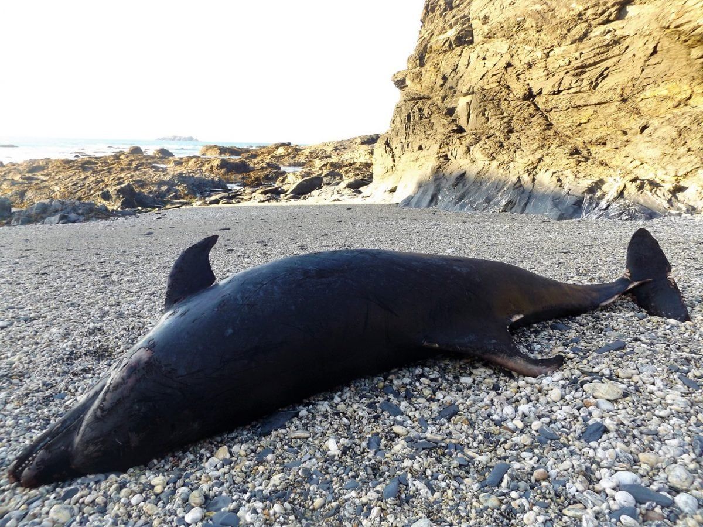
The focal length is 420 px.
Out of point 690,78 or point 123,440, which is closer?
point 123,440

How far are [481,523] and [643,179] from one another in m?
12.9

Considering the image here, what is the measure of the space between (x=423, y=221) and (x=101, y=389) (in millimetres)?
11164

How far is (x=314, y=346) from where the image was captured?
10.1 ft

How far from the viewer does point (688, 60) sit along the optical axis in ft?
35.8

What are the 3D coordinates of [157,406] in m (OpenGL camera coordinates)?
(-1.26, -0.92, -2.71)

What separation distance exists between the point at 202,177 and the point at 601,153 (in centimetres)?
2689

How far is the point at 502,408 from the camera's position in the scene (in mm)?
2979

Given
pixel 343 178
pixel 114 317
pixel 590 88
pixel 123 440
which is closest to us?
pixel 123 440

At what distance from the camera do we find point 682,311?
4.11m

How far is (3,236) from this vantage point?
1382 cm

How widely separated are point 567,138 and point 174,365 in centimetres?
1456

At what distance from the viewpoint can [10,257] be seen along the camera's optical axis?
10305 mm

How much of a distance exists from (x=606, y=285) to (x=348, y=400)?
3.31m

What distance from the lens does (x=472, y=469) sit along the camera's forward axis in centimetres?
248

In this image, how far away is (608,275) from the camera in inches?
242

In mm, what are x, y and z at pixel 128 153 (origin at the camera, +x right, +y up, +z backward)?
(-28363, 14014, -53031)

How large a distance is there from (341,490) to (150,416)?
1.31m

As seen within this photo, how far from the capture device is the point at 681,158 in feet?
37.2

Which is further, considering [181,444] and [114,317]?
[114,317]

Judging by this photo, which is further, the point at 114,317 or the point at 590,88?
the point at 590,88

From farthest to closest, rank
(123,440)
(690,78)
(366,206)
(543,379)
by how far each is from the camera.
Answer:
(366,206), (690,78), (543,379), (123,440)

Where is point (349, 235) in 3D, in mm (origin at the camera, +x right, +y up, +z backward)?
(-55, 763, -11219)
